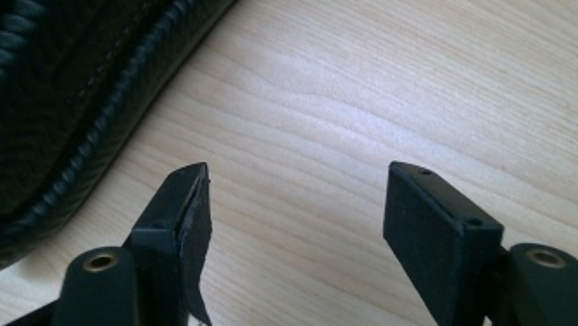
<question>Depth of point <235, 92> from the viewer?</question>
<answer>Approx. 17.2 cm.</answer>
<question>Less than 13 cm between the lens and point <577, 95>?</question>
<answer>No.</answer>
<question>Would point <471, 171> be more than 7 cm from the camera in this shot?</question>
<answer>Yes.</answer>
